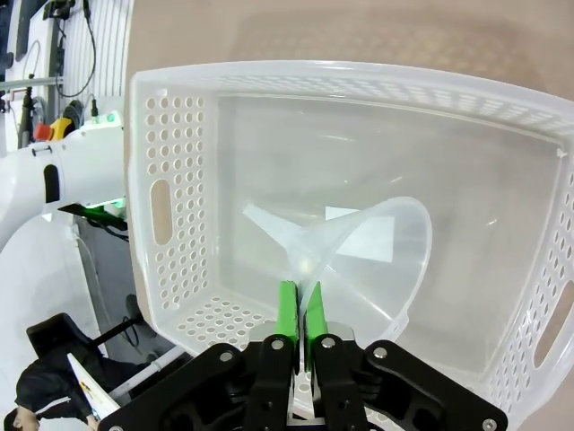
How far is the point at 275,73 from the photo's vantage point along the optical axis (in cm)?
14.5

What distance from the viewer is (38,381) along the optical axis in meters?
1.454

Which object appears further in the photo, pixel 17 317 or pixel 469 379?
pixel 17 317

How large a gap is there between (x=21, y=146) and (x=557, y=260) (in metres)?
1.043

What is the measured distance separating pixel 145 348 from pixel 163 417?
8.439 ft

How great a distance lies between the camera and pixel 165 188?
0.786 feet

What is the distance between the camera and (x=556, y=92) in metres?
0.135

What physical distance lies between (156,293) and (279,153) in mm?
152

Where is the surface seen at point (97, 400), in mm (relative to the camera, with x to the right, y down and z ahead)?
(-888, 842, 1162)

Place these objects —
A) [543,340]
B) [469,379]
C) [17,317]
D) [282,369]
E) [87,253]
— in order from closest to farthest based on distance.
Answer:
[282,369] < [543,340] < [469,379] < [17,317] < [87,253]

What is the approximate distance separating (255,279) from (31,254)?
2495 millimetres

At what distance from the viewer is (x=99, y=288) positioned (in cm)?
241.9

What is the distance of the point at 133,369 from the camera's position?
169.4cm

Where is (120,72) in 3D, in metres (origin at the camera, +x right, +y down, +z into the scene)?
(-0.314, -0.276, 0.510)

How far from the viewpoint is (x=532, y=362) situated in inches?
5.46

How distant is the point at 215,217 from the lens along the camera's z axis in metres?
0.291

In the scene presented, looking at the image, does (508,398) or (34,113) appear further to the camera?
(34,113)

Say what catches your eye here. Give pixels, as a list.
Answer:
- clear funnel [376,241]
